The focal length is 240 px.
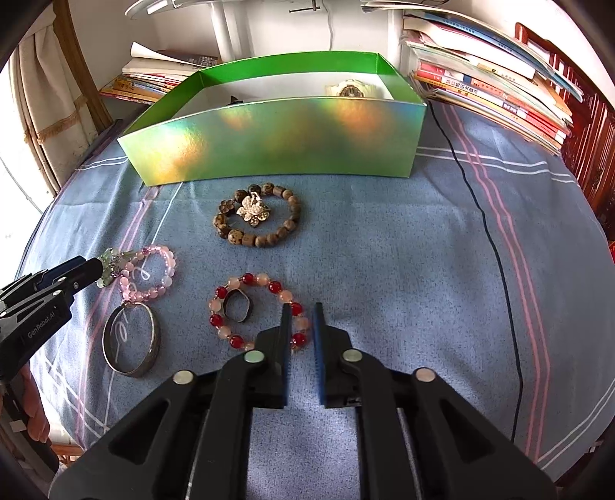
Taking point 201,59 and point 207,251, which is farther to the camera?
point 201,59

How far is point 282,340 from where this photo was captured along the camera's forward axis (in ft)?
0.28

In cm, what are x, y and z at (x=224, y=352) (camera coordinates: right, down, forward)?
(-4.7, 6.1, 12.6)

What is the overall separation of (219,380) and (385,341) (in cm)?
9.4

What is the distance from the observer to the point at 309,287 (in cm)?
14.4

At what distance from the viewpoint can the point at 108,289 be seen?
0.15 meters

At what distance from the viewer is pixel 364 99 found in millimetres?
131

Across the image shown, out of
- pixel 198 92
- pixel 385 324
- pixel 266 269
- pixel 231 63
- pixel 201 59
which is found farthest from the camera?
pixel 201 59

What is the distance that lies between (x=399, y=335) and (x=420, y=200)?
0.11 meters

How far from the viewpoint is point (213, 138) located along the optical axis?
167 millimetres

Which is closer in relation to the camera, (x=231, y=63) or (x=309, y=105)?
(x=309, y=105)

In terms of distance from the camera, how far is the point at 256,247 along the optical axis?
0.537 ft

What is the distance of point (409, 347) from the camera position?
0.12 meters

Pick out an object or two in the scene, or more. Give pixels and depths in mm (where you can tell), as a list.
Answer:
- green box [277, 142]: 170 mm
- pale watch [350, 90]: 236 mm
- red-and-peach bead bracelet [256, 308]
- metal bangle [131, 342]
- black cable [496, 250]
- sparkling flower brooch [254, 212]: 165 mm

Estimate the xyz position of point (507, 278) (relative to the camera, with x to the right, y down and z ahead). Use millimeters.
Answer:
(153, 21, 128)

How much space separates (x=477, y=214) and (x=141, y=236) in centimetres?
29.9

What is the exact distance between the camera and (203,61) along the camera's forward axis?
1.170 feet

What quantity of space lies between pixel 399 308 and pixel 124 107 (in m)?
0.69
